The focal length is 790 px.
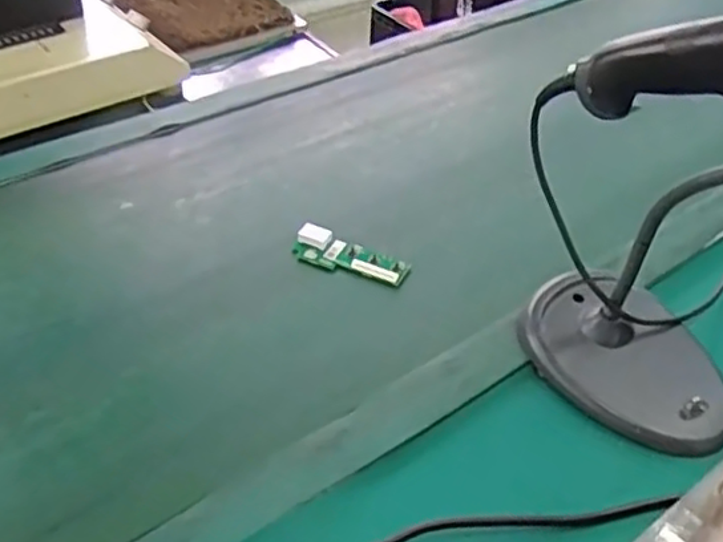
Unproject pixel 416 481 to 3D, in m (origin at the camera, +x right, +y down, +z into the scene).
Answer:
(0.036, 0.136, 0.511)

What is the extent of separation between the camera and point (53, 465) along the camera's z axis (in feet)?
1.655

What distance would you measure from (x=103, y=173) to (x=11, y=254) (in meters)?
0.139

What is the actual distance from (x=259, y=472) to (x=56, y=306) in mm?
229

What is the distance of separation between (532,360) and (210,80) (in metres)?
0.634

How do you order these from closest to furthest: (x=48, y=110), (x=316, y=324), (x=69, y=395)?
(x=69, y=395) < (x=316, y=324) < (x=48, y=110)

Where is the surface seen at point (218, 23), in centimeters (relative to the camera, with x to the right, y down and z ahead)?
(-19.4, -33.6, 105.7)

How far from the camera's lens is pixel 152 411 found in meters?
0.532

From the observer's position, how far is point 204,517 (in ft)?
1.563

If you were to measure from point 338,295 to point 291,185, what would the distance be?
6.04 inches

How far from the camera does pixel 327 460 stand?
0.511m

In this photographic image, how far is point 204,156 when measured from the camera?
30.69 inches

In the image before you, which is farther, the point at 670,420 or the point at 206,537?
the point at 670,420

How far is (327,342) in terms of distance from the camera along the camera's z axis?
615 millimetres

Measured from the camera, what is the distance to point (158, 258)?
0.664 meters

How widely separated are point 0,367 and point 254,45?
648mm

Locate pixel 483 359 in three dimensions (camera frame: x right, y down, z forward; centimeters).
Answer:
(9.0, 6.6, 58.6)

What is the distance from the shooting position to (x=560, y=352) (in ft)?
1.907

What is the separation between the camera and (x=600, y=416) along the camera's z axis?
21.93 inches

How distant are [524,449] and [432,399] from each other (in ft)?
0.229

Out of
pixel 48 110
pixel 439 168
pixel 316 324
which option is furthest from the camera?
pixel 48 110

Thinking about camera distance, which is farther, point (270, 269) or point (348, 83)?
point (348, 83)

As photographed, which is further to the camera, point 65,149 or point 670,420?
point 65,149
